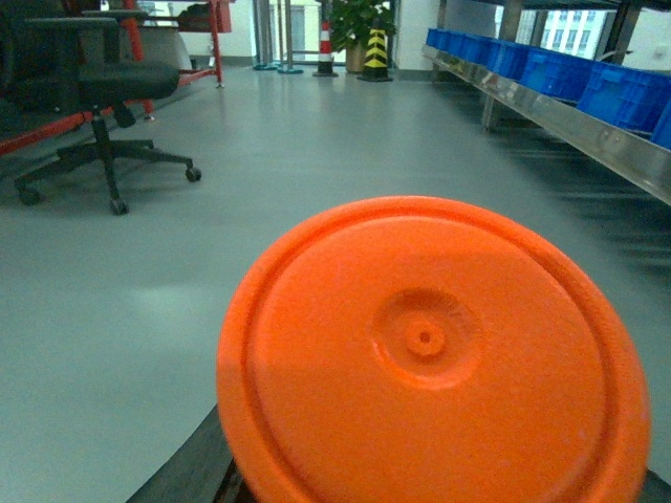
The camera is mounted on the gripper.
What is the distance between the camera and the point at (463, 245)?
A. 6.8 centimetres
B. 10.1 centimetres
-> A. 6.8 centimetres
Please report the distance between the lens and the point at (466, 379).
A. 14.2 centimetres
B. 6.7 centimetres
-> B. 6.7 centimetres
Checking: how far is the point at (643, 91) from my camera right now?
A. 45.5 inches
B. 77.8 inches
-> A. 45.5 inches
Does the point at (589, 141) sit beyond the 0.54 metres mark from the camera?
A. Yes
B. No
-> A. Yes
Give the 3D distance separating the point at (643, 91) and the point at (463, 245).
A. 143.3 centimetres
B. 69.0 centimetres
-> A. 143.3 centimetres
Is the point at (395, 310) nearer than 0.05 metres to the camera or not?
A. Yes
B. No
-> B. No
